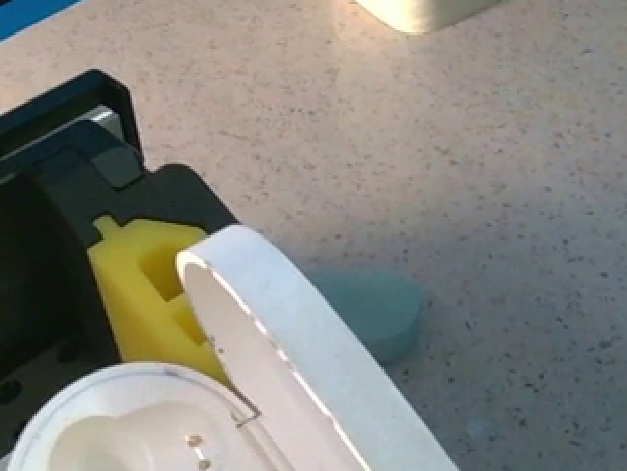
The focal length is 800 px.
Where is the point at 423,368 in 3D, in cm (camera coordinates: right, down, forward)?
(4.9, 6.1, 36.3)

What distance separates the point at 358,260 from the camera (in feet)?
1.344

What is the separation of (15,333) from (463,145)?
335 millimetres

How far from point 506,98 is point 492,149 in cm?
4.3

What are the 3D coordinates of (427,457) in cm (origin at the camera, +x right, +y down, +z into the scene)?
(1.2, 2.3, 8.2)

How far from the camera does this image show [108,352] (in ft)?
0.520

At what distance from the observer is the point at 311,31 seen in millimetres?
545

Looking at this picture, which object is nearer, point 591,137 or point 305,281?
point 305,281

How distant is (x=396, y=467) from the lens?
0.265ft

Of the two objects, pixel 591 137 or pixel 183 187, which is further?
pixel 591 137

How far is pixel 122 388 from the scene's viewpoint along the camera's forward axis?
11.6 cm

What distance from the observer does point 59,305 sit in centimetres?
16.4

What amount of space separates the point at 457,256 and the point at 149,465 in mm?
308

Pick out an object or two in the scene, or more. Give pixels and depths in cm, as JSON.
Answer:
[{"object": "light-blue rounded case", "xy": [380, 313], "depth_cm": 35.6}]

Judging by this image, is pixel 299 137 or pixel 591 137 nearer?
pixel 591 137

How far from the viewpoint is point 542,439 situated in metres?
0.334

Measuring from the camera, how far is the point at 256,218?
1.438 ft

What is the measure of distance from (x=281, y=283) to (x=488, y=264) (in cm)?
31.6
